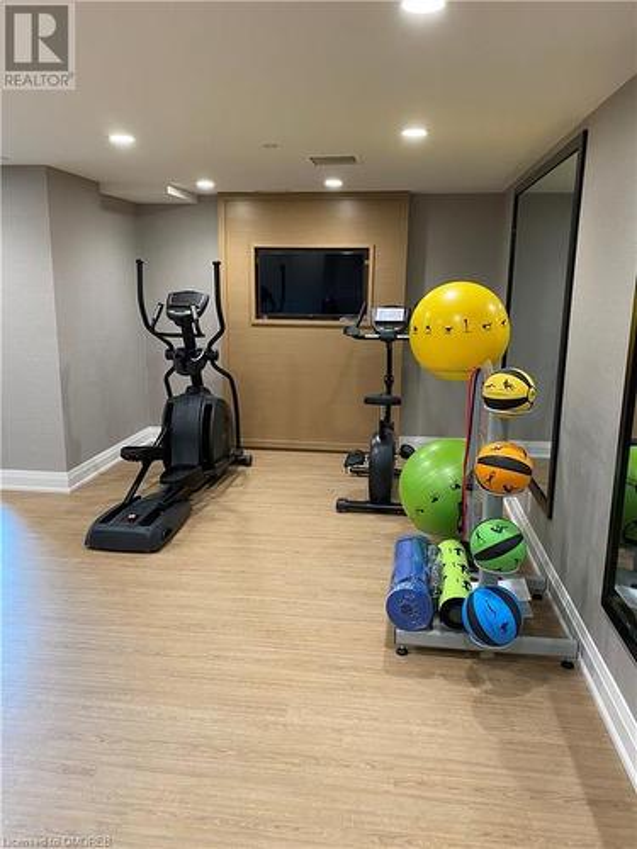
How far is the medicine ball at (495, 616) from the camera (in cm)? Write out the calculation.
Opposite edges: (491, 585), (491, 648)
True size ≈ 25.6 cm
Size in the image = 648 - 585 = 63 px
Focal length ≈ 600 px
Distance from the camera = focal length · true size / size in the image = 600 · 25.6 / 63 = 243.8 cm
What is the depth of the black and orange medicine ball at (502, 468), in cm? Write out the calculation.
Opposite edges: (473, 468), (532, 468)
True size ≈ 24.4 cm
Size in the image = 532 - 473 = 59 px
Distance from the camera = focal length · true size / size in the image = 600 · 24.4 / 59 = 248.1 cm
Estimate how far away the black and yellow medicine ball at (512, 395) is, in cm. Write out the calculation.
Opposite edges: (481, 392), (536, 392)
True size ≈ 22.7 cm
Size in the image = 536 - 481 = 55 px
Distance from the camera = focal length · true size / size in the image = 600 · 22.7 / 55 = 247.6 cm
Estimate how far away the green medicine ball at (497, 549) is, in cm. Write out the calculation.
Opposite edges: (468, 546), (526, 546)
True size ≈ 24.3 cm
Size in the image = 526 - 468 = 58 px
Distance from the camera = focal length · true size / size in the image = 600 · 24.3 / 58 = 251.4 cm
